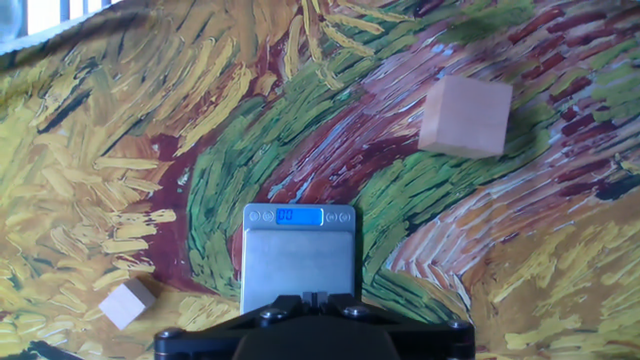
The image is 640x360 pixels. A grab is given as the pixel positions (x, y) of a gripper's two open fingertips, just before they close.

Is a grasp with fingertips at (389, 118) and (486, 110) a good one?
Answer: No

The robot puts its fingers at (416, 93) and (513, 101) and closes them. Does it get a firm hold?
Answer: Yes

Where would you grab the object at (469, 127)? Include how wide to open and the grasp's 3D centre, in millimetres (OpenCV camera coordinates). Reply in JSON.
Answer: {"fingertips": [[414, 109], [509, 123]], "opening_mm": 87, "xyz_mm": [126, -54, 410]}

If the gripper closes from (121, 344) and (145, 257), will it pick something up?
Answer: Yes

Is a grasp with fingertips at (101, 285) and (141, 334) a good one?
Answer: Yes

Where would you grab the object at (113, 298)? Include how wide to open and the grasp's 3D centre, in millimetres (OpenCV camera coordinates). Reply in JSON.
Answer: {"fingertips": [[99, 283], [167, 315]], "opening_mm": 69, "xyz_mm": [-174, 114, 417]}

